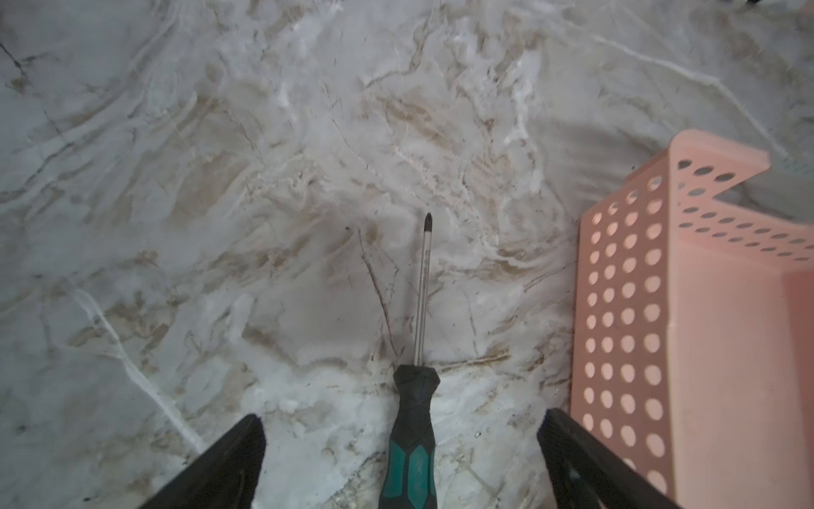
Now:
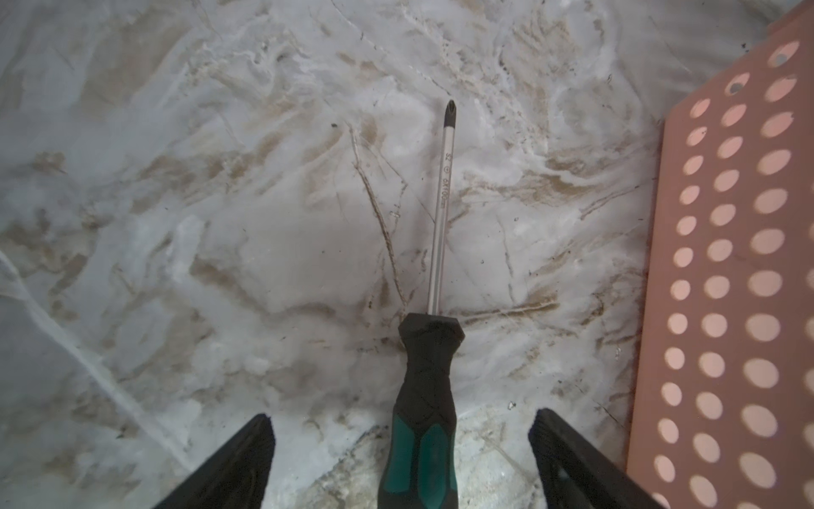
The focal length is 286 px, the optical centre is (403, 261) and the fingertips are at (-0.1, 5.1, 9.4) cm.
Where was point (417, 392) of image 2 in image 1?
[407, 424]
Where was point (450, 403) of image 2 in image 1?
[431, 432]
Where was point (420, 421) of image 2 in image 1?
[409, 445]
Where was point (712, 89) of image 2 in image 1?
[601, 208]
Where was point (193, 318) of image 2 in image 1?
[243, 370]
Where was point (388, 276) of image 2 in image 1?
[385, 337]
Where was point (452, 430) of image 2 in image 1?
[432, 451]
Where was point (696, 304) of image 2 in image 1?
[599, 356]
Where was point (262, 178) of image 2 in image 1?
[296, 266]
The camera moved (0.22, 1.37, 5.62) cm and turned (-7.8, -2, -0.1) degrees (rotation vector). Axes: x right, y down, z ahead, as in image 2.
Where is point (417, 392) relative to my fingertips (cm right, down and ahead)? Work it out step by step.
In image 1: (407, 424)
Lens distortion: small, but non-square pixels can throw off triangulation
Depth: about 11.3 cm
Right of the camera: about 0.6 cm
Down from the camera: about 4.8 cm
From the fingertips = (right, down, depth) - fingertips = (0.6, 4.8, 11.3) - (-0.1, 5.1, 9.4) = (0.7, -0.3, 1.9) cm
Between the fingers? no
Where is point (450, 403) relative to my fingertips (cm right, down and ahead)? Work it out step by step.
In image 1: (431, 432)
Lens distortion: small, but non-square pixels can throw off triangulation
Depth: about 11.5 cm
Right of the camera: about 1.9 cm
Down from the camera: about 5.3 cm
From the fingertips = (right, down, depth) - fingertips = (1.9, 5.3, 11.5) - (-0.1, 5.1, 9.4) = (2.0, 0.2, 2.1) cm
Between the fingers? no
